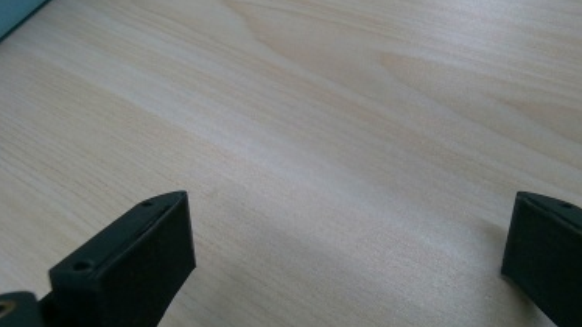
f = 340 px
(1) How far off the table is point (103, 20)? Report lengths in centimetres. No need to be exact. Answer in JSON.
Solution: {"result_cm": 0}
